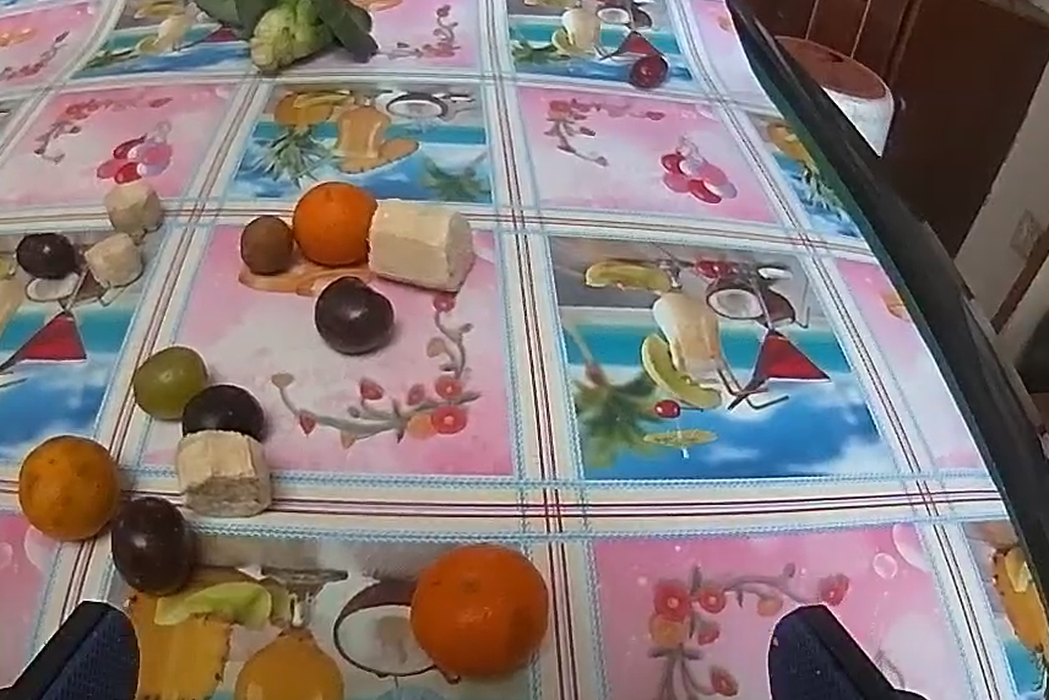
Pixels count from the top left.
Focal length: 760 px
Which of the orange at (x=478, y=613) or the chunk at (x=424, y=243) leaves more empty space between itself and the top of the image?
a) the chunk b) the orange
b)

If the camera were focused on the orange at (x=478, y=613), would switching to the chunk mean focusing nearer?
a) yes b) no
b)

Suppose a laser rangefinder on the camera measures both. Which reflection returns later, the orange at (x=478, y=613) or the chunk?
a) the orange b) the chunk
b)

